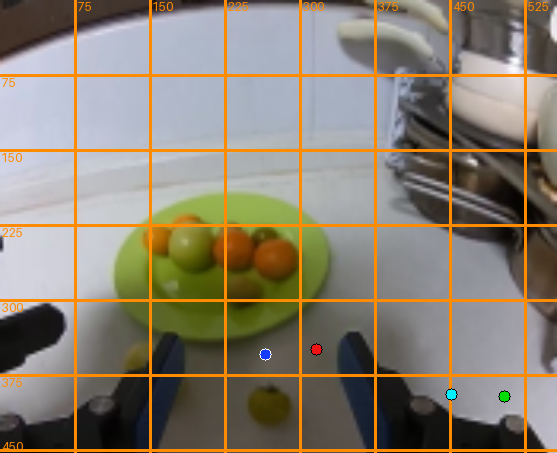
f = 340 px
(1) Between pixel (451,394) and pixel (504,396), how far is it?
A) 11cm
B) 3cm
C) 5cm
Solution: C)
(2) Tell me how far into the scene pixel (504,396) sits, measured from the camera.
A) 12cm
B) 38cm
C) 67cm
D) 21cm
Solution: D)
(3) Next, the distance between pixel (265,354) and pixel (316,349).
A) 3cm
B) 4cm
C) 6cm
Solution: B)
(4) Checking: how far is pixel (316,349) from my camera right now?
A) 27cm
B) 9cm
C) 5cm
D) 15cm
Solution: A)
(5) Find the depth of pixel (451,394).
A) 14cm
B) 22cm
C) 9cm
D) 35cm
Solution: B)
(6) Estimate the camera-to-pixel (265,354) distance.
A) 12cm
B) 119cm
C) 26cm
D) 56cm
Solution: C)
